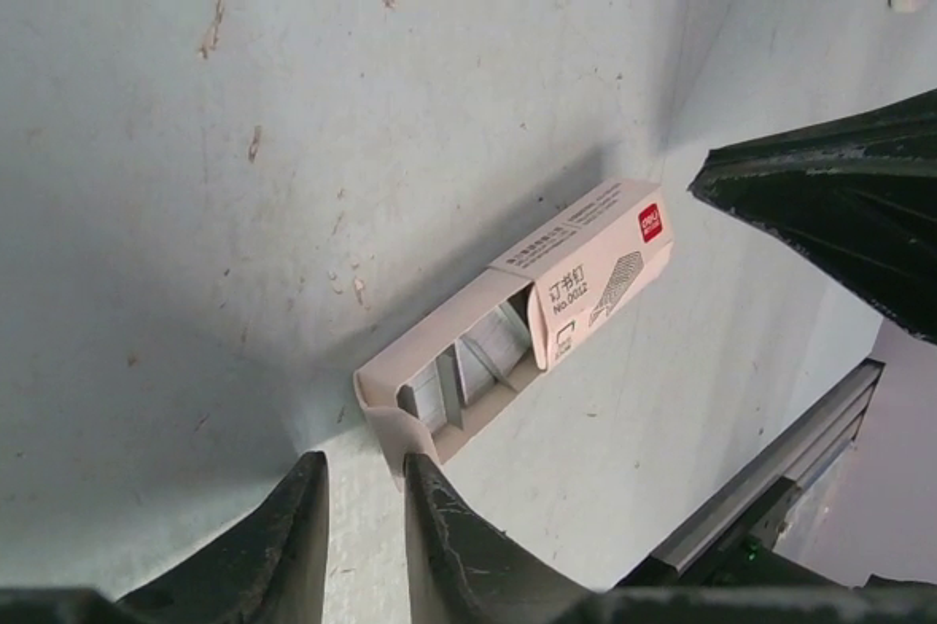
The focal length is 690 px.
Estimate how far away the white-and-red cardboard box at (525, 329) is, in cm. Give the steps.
Actual size ~ 3.0 cm
Edge pixels: (481, 274), (554, 366)
Apparent size = sqrt((554 - 481)**2 + (366 - 274)**2) = 117 px
Distance = focal length * actual size / apparent size = 690 * 3.0 / 117 = 17.7 cm
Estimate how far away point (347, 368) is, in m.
0.152
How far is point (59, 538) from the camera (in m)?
0.118
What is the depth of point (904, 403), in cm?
60.4
